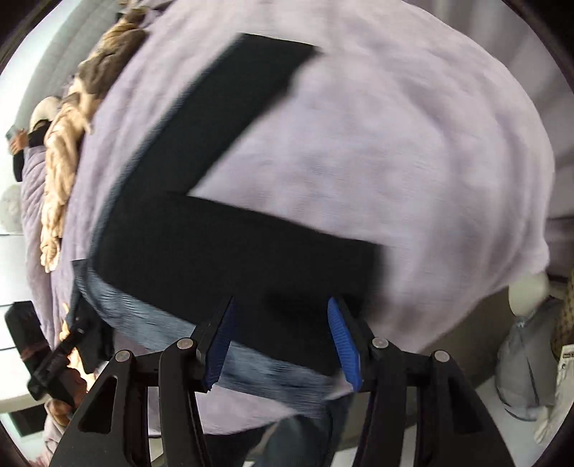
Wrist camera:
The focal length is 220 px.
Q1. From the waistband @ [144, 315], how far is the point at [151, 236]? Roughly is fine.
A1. 8 centimetres

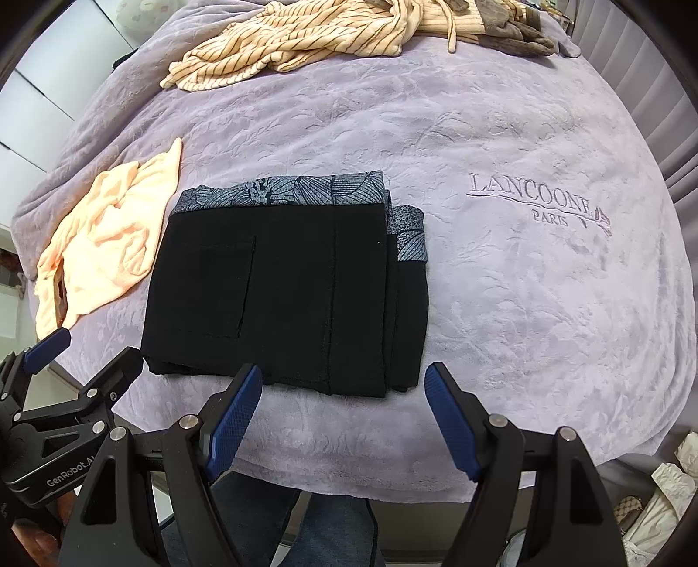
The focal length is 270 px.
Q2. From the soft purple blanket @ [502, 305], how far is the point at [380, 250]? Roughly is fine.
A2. 13 centimetres

